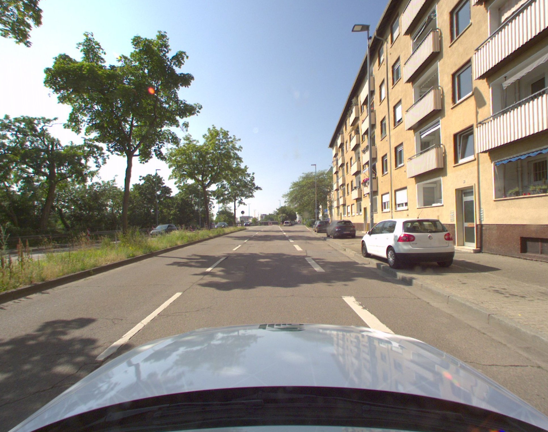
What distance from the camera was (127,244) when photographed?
421 inches

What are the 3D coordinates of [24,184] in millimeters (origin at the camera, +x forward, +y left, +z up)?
(25192, 22469, 2769)

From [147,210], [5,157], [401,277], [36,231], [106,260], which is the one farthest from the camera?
[147,210]

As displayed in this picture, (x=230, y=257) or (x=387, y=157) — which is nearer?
(x=230, y=257)

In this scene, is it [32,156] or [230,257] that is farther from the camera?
[32,156]

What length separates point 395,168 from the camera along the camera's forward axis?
18443 millimetres

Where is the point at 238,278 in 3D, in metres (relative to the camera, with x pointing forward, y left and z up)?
(7.26, 0.93, -1.63)

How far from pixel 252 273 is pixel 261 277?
1.95 ft

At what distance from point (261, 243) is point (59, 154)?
17282 millimetres

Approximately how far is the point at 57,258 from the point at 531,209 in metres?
14.8

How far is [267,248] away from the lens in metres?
14.9

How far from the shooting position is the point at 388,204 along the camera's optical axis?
2082 cm

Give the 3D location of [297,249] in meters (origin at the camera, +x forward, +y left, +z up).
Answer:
(14.31, -1.21, -1.74)

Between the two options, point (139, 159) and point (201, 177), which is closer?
point (139, 159)

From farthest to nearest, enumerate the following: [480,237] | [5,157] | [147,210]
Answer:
[147,210] > [5,157] > [480,237]

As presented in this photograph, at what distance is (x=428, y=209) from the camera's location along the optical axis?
14.4m

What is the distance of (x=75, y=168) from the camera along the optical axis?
24.3 m

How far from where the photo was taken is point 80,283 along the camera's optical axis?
265 inches

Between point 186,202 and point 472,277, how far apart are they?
2276 inches

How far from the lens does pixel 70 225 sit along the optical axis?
98.4ft

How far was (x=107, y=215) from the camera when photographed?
3305cm

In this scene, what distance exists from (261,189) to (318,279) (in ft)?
127

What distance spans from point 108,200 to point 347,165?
3182cm
